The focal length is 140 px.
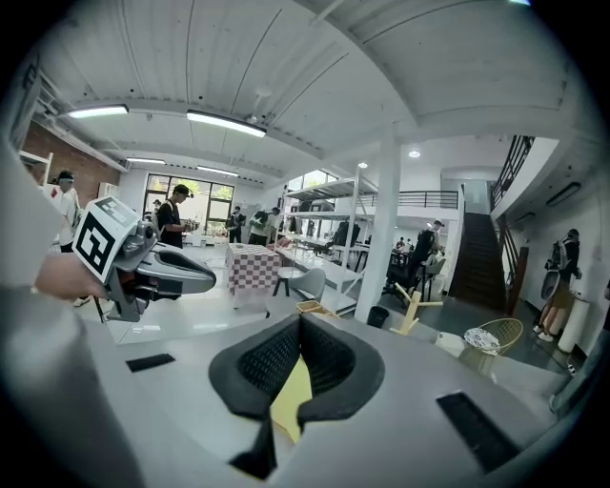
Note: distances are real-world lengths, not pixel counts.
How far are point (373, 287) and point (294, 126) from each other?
2.771 meters

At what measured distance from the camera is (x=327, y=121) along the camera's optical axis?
1828 mm

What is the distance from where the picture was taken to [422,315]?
4.788 feet

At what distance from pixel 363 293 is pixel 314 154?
104.93 inches

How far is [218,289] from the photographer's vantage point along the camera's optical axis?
6.997 ft

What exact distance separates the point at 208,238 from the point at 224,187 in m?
2.060

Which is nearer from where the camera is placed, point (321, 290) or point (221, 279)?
point (321, 290)

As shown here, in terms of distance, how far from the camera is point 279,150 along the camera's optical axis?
2919 mm

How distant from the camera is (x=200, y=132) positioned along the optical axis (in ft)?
6.830

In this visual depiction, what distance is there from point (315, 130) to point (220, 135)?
1.925m

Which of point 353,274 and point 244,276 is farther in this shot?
point 353,274

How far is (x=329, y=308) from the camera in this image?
6.181 feet

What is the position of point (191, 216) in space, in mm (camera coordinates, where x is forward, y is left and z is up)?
(4553, 4221, 912)

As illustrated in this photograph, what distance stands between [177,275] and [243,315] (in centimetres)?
186.4

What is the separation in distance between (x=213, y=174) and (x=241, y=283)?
16.272 feet

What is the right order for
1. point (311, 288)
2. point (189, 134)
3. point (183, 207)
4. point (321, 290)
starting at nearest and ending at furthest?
point (321, 290) → point (311, 288) → point (189, 134) → point (183, 207)

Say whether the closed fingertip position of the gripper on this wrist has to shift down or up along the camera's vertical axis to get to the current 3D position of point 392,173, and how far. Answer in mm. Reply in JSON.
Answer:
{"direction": "up", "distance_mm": 919}

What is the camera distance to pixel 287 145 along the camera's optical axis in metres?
2.379

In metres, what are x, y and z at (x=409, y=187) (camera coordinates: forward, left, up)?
(5.812, -5.075, 2.601)

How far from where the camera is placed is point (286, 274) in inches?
116.50

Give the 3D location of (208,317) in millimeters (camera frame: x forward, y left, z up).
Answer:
(1441, 1162, -932)

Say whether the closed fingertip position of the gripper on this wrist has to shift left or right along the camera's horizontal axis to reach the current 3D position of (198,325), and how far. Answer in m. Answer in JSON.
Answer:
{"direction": "left", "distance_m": 1.179}

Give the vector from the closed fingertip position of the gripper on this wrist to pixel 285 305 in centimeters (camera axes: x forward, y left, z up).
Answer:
(120.7, 17.2, -56.6)

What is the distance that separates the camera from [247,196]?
207.29 inches

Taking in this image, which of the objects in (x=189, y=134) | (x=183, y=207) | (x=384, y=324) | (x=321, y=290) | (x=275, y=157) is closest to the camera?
(x=321, y=290)

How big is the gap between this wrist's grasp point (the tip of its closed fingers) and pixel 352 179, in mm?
1794
